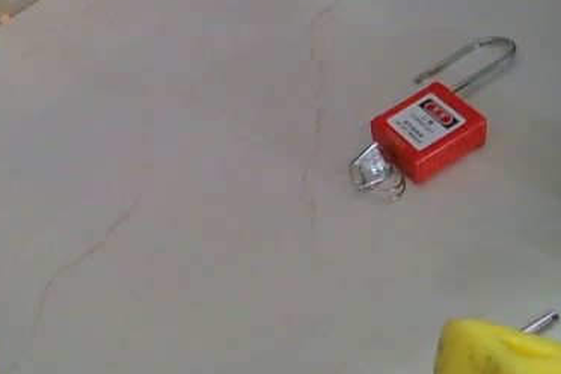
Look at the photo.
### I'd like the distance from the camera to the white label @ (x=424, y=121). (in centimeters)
30.9

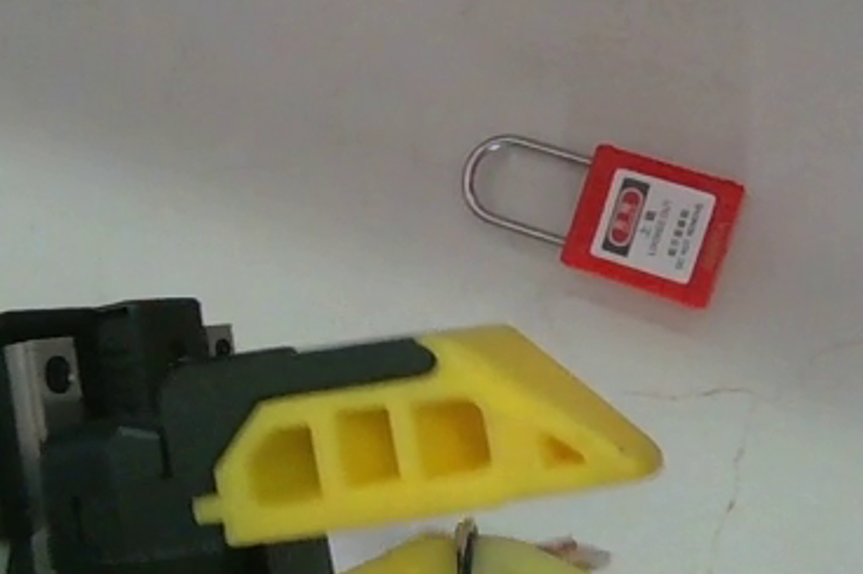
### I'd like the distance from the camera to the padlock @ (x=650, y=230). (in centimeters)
27.1

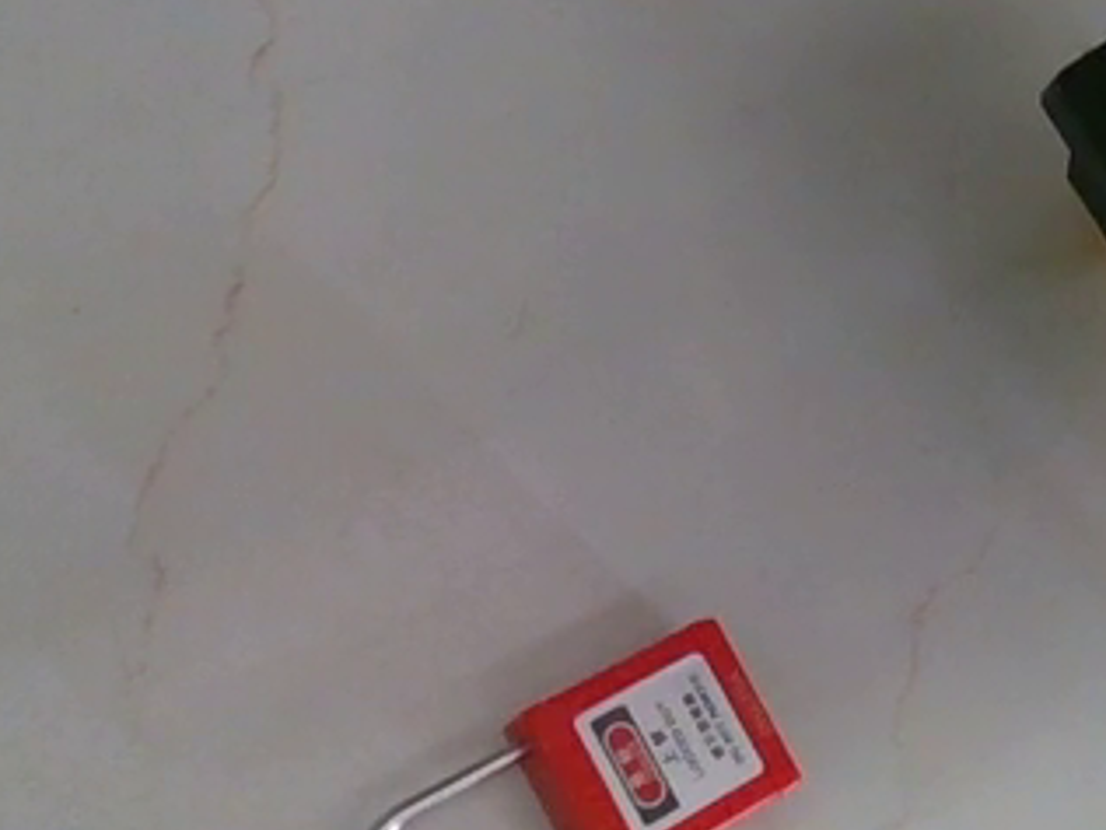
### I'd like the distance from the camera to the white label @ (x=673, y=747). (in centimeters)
26.8

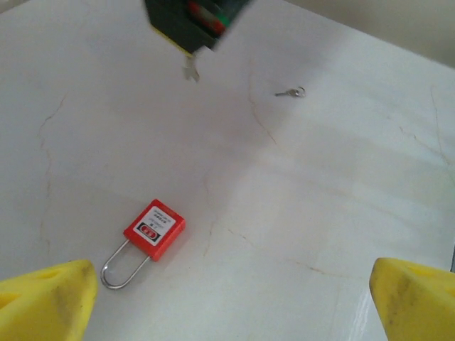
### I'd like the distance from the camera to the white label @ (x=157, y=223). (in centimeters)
26.2

